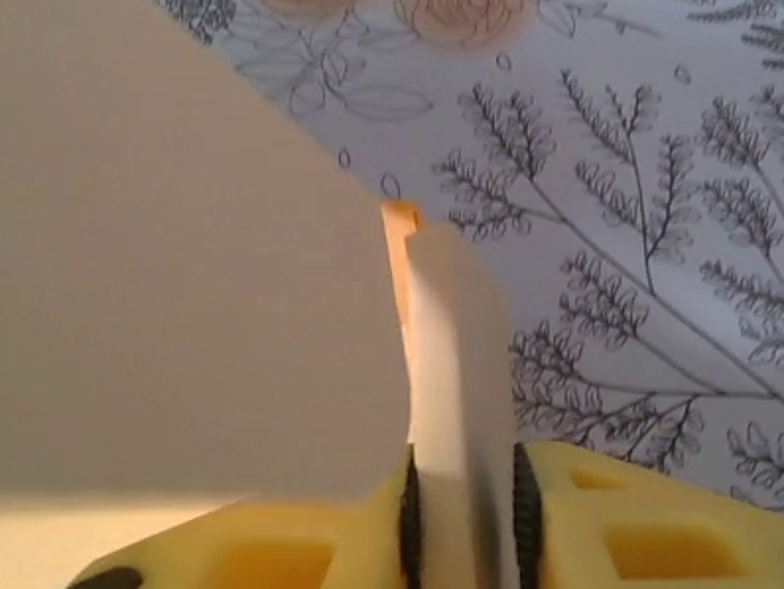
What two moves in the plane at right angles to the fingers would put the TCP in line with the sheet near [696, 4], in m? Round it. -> right by 0.05m and up by 0.04m
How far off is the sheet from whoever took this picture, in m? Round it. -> 0.16m
